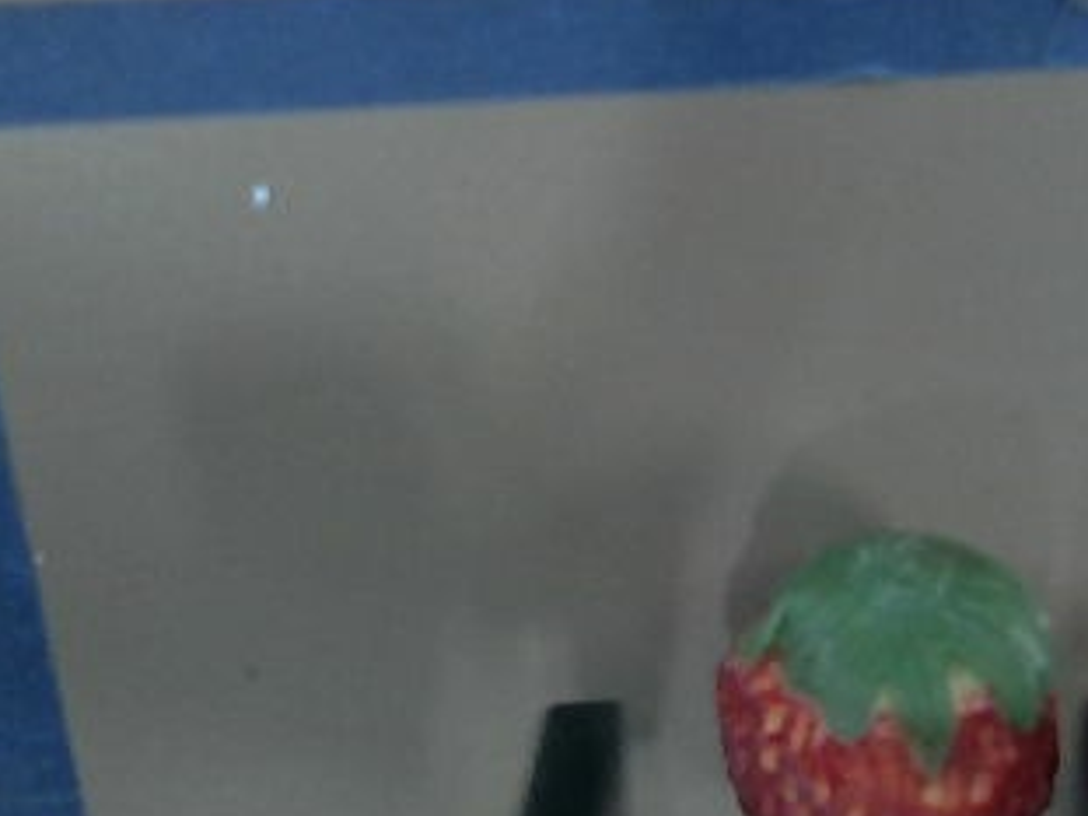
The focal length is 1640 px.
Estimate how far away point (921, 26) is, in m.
0.140
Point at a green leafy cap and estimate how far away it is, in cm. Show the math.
Position in the image: (904, 621)
Edge pixels: (839, 733), (992, 560)
Span in pixels = sqrt((992 - 839)^2 + (733 - 560)^2) = 231 px
Real span ≈ 2.1 cm
Depth = focal length * real span / span in pixels = 1640 * 2.1 / 231 = 14.9 cm
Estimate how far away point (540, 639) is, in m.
0.159
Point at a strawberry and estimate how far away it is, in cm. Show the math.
Position in the image: (890, 709)
Edge pixels: (718, 710), (1054, 710)
Span in pixels = 1054 - 718 = 336 px
Real span ≈ 3.0 cm
Depth = focal length * real span / span in pixels = 1640 * 3.0 / 336 = 14.6 cm
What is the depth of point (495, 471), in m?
0.150
